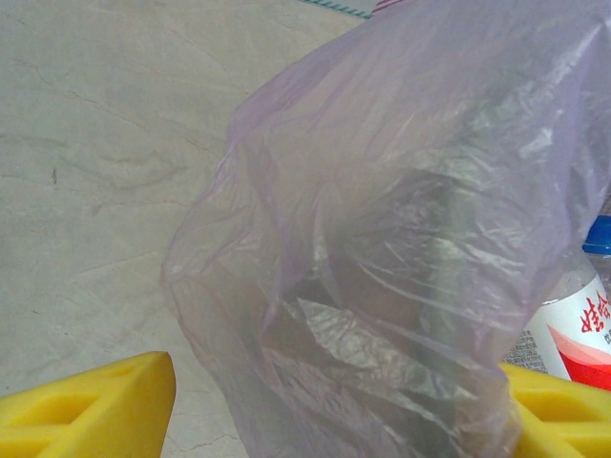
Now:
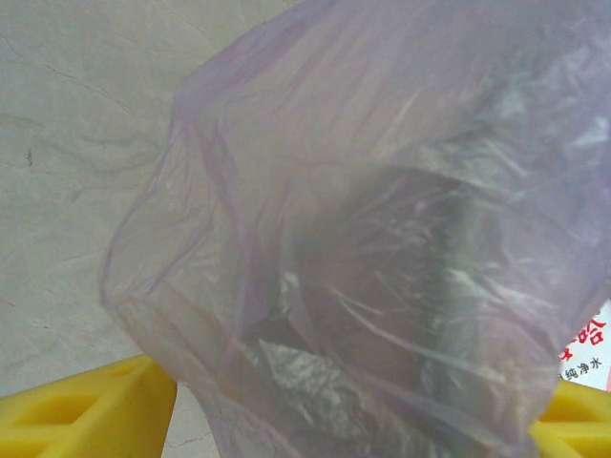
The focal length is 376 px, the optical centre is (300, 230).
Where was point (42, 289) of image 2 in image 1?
[63, 298]
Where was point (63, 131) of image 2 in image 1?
[85, 151]
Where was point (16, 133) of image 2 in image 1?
[43, 153]
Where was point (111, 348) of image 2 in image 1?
[126, 355]
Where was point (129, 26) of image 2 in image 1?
[146, 54]
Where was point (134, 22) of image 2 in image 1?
[151, 51]
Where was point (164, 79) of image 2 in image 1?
[178, 102]
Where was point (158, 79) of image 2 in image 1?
[172, 102]
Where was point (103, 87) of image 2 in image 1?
[122, 110]
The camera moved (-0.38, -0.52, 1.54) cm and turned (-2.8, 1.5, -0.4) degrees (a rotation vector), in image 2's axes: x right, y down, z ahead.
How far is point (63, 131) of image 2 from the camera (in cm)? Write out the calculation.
In image 1: (85, 151)
Lens distortion: small
Corrected for the turn = (85, 151) rotated by (2.8, -1.5, 0.4) degrees = (70, 129)
Shift in x = 70 − 63 = 7 px, too small to triangulate
Depth by eye ≈ 29.4 cm
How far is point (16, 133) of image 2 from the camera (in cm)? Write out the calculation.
In image 1: (43, 153)
Lens distortion: small
Corrected for the turn = (43, 153) rotated by (2.8, -1.5, 0.4) degrees = (26, 130)
Shift in x = 26 − 16 = 10 px
Pixels from centre = 26 − 300 = -274 px
Depth = (focal length × move right − pixels from centre × move ahead) ÷ shift = (376 × (-0.38) − (-274) × 1.54) ÷ 10 = (-142.88 − (-421.96)) ÷ 10 = 279.08 ÷ 10 = 27.9 cm
